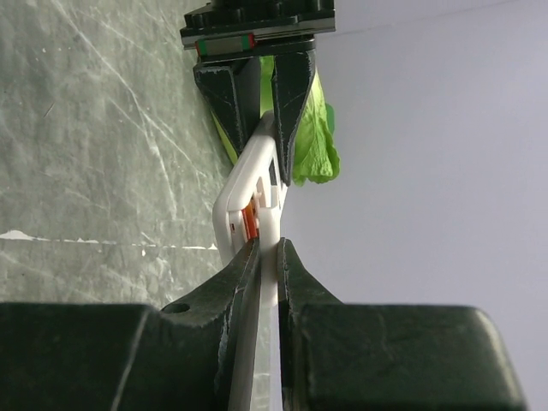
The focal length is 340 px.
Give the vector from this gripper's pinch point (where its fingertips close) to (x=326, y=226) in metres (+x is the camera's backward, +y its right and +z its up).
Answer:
(-0.657, 0.116, -0.036)

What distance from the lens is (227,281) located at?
0.094 metres

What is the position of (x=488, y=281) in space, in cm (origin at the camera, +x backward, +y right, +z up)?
(-68.1, 42.5, -15.8)

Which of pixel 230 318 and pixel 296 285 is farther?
pixel 296 285

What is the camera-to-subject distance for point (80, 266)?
0.292 meters

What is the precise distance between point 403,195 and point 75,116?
659 millimetres

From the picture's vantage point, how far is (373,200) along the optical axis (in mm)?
780

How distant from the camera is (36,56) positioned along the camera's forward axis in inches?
10.25

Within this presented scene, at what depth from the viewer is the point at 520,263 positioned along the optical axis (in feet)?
2.189

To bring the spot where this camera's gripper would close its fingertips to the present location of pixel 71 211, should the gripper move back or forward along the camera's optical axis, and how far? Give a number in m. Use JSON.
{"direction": "forward", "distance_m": 0.137}

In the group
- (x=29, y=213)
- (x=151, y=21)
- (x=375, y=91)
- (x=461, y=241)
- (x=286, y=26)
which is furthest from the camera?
(x=375, y=91)

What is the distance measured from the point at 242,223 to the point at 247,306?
6.8 centimetres

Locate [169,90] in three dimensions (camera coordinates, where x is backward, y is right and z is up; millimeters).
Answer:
(-428, -141, 145)

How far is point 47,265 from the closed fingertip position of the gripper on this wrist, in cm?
21.5

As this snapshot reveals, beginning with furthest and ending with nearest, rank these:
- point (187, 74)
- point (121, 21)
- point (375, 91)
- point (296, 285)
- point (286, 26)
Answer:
point (375, 91), point (187, 74), point (121, 21), point (286, 26), point (296, 285)

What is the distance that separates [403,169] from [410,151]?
4.3cm

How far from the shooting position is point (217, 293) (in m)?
0.085

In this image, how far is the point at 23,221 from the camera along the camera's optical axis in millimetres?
246

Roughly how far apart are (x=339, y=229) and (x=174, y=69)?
511 mm

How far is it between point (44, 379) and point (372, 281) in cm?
77.6

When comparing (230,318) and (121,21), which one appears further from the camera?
(121,21)

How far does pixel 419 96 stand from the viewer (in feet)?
2.564

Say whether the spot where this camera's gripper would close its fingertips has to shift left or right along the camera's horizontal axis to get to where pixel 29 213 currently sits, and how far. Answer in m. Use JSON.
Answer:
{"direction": "left", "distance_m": 0.184}

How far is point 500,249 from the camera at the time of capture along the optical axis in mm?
683

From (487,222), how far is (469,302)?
17.1 centimetres

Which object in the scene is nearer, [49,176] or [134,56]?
[49,176]

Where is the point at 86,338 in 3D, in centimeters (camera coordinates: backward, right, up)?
(-3.2, -1.9, -1.3)
